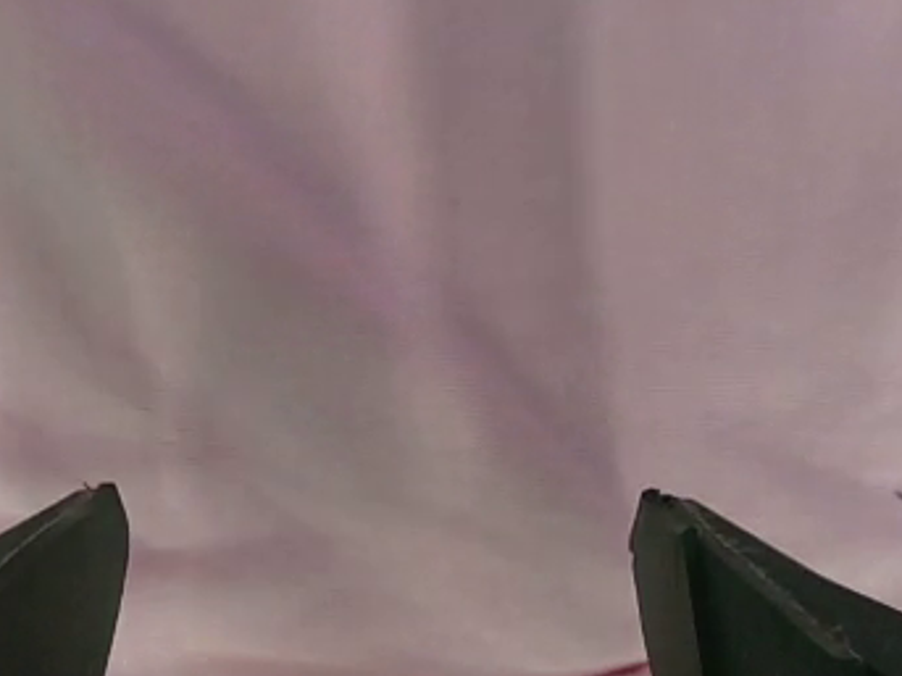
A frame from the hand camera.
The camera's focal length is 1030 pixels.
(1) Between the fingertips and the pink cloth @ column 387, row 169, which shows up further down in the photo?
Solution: The fingertips.
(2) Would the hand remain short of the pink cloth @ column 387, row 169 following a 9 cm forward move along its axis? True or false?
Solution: False.
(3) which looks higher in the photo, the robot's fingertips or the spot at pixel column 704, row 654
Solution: The robot's fingertips.
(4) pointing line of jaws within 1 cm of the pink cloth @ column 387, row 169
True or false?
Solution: False.
